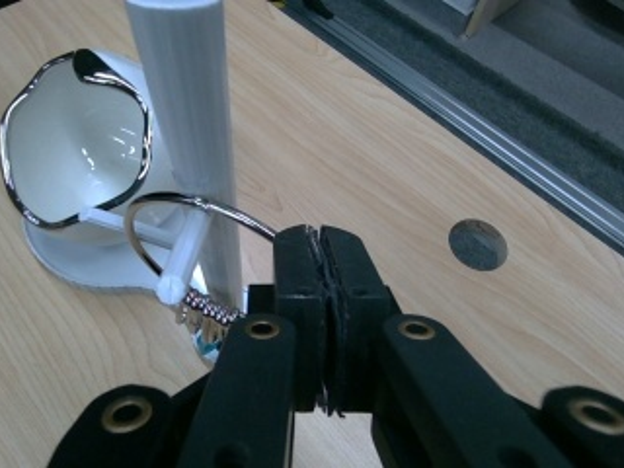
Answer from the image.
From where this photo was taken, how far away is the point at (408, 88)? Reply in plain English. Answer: From where the picture was taken, the point at (408, 88) is about 52.0 inches away.
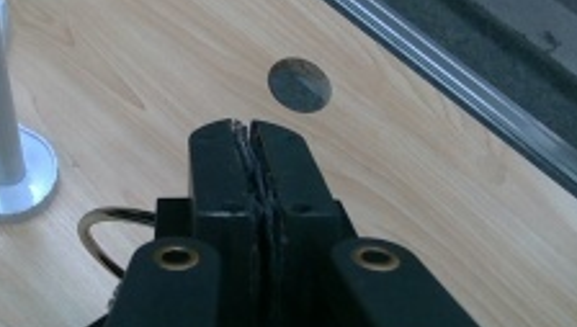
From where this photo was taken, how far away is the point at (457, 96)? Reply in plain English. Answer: From where the picture was taken, the point at (457, 96) is about 52.0 inches away.
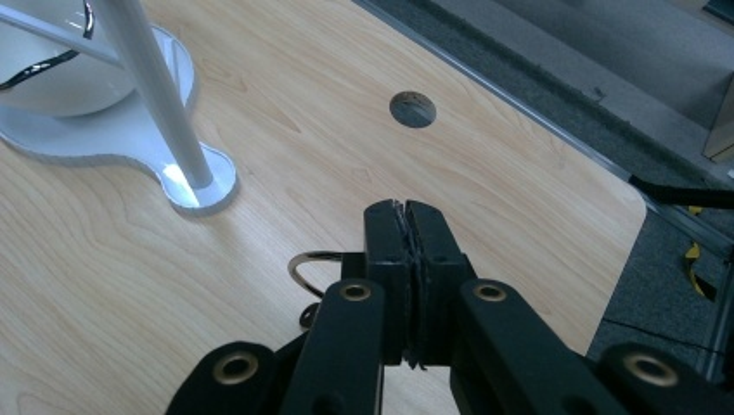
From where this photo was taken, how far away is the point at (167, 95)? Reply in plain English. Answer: From where the picture was taken, the point at (167, 95) is about 8.4 inches away.
